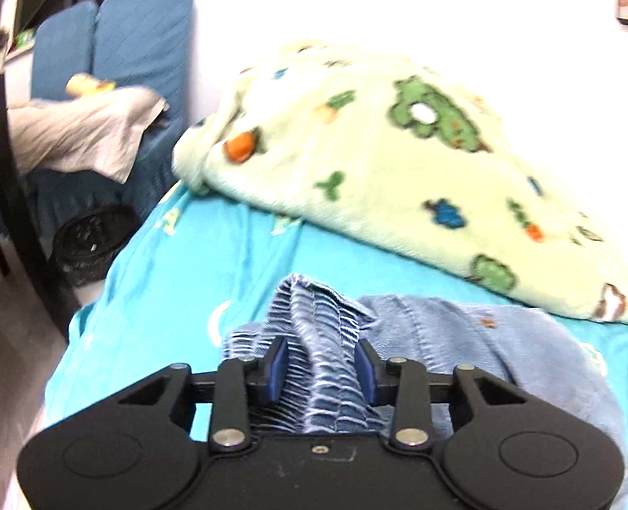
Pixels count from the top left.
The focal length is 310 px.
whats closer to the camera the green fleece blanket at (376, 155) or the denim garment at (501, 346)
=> The denim garment
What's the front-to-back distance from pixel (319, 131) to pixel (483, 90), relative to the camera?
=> About 412 mm
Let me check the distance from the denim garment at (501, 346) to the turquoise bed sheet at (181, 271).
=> About 311 mm
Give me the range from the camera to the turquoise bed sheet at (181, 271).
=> About 320 mm
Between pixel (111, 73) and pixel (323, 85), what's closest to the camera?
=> Pixel (323, 85)
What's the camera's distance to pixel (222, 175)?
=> About 403 mm
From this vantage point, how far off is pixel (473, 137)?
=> About 451 mm
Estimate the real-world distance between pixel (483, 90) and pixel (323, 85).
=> About 733 mm
